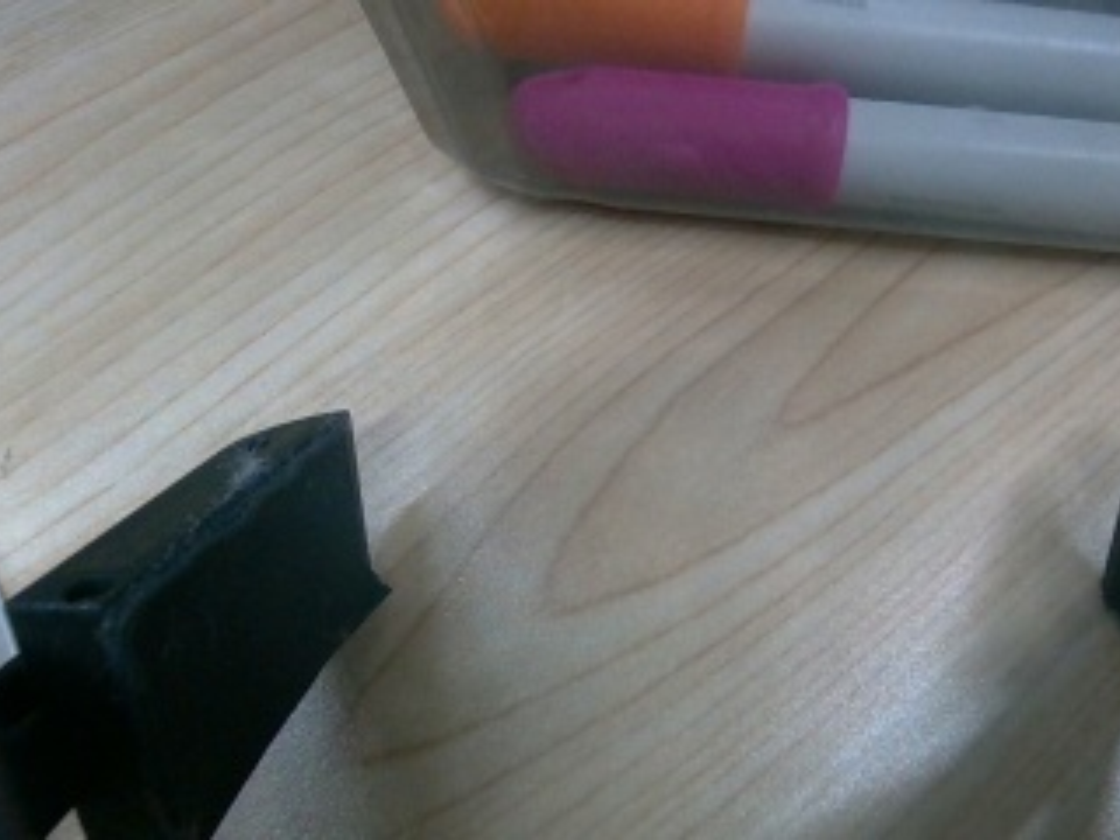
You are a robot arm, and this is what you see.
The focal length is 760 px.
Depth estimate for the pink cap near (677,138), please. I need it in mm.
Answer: It's 105mm away.
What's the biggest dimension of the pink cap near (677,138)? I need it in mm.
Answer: Probably 45mm.
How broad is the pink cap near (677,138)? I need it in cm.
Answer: Probably around 1.5cm.
